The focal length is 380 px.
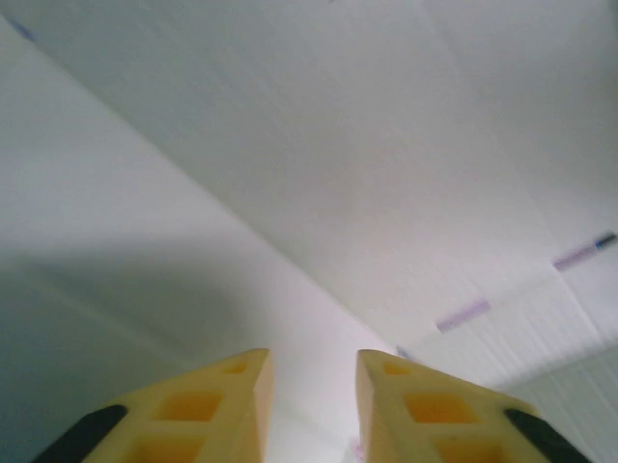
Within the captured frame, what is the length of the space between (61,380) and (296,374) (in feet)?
0.24

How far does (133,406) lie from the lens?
0.06m

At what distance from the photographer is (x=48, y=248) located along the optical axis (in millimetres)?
101

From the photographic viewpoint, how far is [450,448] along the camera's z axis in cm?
5.8

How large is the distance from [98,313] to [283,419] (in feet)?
0.23

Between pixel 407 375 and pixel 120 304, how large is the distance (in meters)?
0.08

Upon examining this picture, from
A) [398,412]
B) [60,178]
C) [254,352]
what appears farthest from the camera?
[60,178]

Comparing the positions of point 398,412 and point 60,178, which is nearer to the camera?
point 398,412

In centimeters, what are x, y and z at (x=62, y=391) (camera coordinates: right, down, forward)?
(-6.2, 4.0, 9.3)

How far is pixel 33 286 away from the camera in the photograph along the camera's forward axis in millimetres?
96

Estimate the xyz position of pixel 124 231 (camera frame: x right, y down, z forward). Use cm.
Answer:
(-5.7, 0.0, 11.4)

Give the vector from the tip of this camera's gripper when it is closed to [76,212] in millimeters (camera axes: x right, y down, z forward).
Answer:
(-68, -40, 14)

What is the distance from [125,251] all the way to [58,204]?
0.072ft

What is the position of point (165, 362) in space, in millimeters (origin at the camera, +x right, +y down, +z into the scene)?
(-42, 39, 110)

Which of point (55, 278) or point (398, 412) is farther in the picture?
point (55, 278)

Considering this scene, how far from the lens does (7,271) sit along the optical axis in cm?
9.3

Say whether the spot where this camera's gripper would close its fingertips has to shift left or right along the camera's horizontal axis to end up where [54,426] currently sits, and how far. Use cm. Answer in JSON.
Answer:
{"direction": "left", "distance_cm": 6.3}

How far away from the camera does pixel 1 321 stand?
8.9 centimetres

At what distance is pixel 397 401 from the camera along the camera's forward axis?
0.215 feet

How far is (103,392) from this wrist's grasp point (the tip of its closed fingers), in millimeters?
57

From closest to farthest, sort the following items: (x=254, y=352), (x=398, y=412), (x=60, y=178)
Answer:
(x=398, y=412) → (x=254, y=352) → (x=60, y=178)

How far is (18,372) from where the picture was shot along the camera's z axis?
8.8 centimetres

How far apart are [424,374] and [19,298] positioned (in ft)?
0.32

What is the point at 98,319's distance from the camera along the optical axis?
0.339 ft

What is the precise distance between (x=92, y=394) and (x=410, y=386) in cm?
8.1

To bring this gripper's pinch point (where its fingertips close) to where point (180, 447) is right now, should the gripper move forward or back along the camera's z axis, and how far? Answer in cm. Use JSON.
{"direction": "back", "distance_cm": 3.5}

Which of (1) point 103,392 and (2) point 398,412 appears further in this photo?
(1) point 103,392
